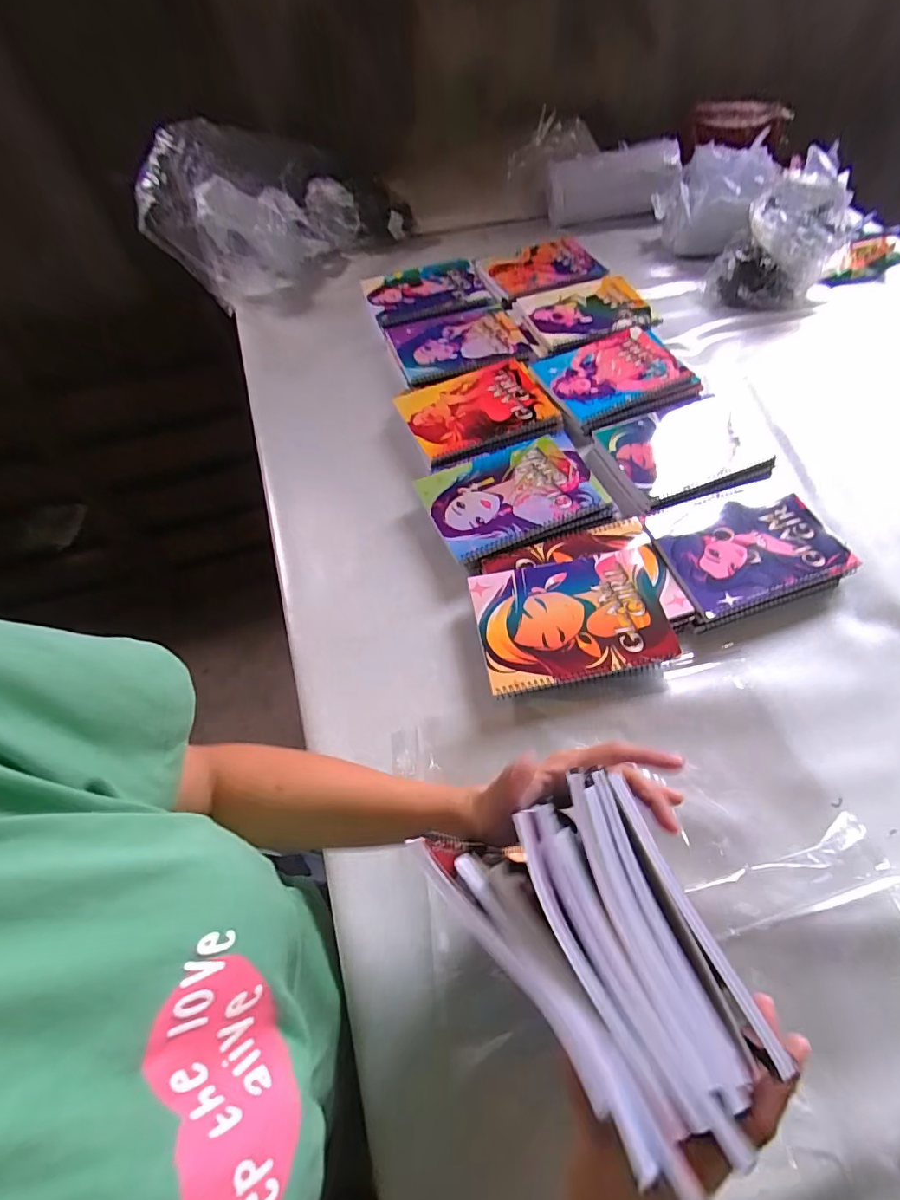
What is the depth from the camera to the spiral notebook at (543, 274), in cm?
88.1
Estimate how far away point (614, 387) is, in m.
0.72
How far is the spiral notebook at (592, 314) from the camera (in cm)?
80.8
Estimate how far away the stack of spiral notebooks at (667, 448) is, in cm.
66.9
